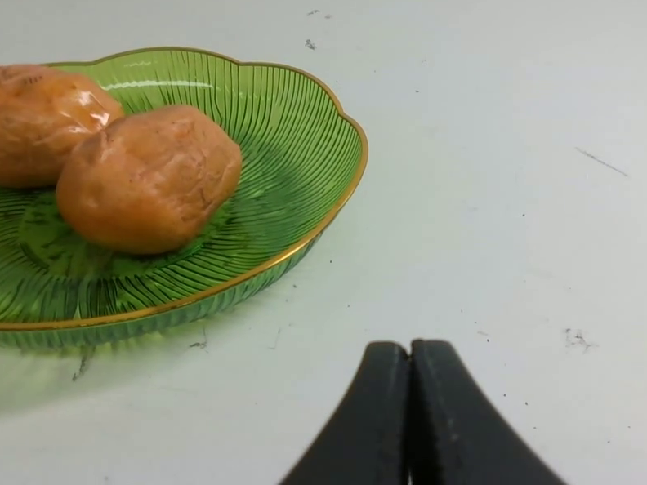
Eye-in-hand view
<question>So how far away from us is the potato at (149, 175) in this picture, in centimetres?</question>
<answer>32.7 centimetres.</answer>
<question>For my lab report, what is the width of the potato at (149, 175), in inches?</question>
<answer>3.2 inches.</answer>
